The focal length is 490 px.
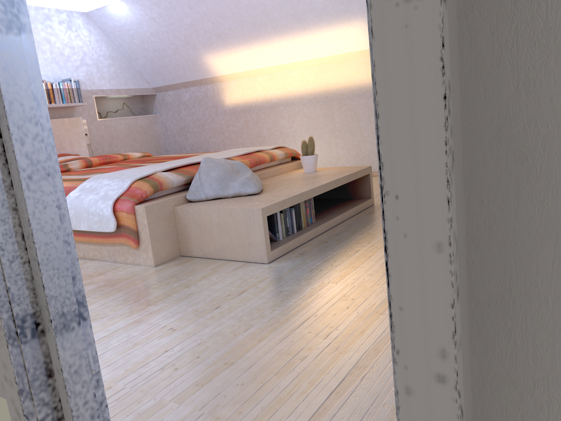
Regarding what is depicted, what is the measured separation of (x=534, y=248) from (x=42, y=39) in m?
5.90

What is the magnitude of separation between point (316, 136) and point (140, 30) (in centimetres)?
245

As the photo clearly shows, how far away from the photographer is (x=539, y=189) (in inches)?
23.1

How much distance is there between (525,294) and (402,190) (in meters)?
0.26

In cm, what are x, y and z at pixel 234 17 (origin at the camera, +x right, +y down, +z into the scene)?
(-49, -203, 513)

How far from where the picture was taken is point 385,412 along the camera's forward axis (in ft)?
4.08

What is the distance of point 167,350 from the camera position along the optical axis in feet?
5.67

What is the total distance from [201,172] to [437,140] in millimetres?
2725

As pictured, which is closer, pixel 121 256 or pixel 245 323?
pixel 245 323

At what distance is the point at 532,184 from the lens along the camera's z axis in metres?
0.59

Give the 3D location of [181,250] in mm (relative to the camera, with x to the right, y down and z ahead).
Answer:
(-602, 244, 2939)

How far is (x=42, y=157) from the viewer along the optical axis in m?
1.08

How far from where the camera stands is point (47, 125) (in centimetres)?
111

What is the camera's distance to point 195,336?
1.82m

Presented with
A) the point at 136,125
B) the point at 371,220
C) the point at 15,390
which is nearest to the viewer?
the point at 15,390

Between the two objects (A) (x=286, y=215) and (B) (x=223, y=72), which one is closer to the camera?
(A) (x=286, y=215)

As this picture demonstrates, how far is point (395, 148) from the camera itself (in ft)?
1.61

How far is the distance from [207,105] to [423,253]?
6.04 meters

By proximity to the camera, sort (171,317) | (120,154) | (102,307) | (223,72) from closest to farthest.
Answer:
(171,317)
(102,307)
(120,154)
(223,72)

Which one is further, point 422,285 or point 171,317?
point 171,317

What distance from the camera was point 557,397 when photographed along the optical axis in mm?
628

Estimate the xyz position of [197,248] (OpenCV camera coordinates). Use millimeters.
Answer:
(-488, 224, 2858)

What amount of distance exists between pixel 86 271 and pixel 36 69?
198cm
